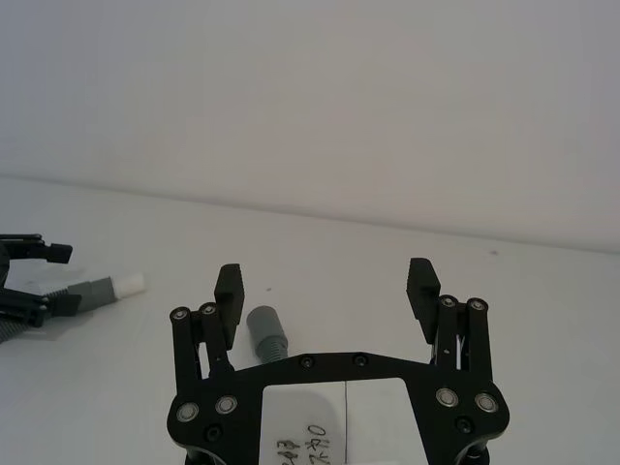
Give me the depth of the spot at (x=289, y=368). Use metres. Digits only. 0.118
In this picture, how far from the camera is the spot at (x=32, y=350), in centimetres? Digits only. 31.9
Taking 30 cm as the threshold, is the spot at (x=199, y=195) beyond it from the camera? Yep
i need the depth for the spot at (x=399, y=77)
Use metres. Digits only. 0.401
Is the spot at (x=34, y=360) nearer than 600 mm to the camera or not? Yep
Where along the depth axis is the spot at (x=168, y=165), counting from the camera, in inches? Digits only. 20.9
